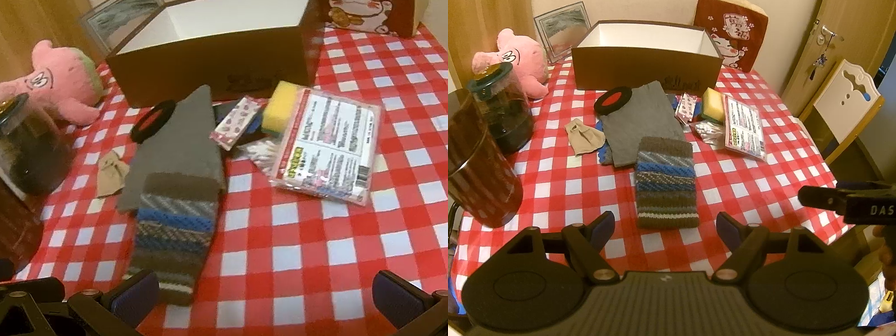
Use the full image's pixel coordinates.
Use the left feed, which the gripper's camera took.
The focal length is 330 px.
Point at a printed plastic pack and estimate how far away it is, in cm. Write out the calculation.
Location: (331, 145)
Edges: (283, 135), (376, 157)
Apparent span = √((376 − 283)² + (157 − 135)²) = 96 px
Real span ≈ 10.8 cm
Distance = focal length × real span ÷ apparent span = 330 × 10.8 ÷ 96 = 37.1 cm
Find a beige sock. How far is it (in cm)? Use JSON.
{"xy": [110, 171], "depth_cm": 44.3}
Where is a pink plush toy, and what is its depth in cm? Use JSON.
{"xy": [59, 83], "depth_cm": 51.8}
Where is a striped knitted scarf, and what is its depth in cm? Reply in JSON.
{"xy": [174, 224], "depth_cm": 34.9}
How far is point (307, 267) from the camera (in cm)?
31.3
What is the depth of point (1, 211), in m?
0.345
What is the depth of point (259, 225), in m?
0.358
